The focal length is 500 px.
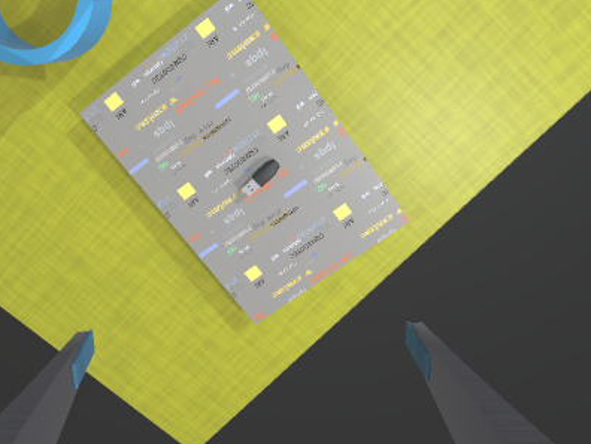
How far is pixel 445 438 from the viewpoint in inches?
61.86

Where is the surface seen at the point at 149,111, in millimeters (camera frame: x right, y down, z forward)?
(-105, -80, 345)

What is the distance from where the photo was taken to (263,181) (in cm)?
35.9

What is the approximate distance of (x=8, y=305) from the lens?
41.0cm

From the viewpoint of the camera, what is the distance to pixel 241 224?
383 millimetres

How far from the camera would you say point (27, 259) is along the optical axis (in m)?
0.397

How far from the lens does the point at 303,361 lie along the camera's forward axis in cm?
144.0

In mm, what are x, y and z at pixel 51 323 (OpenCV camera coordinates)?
(-211, 87, 419)

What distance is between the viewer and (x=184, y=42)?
0.332 m

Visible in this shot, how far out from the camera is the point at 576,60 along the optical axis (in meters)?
0.388

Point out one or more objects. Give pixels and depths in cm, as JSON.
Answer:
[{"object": "book", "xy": [224, 135], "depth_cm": 35.7}, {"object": "plug", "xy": [261, 177], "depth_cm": 35.8}]

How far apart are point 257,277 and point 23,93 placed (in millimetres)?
229
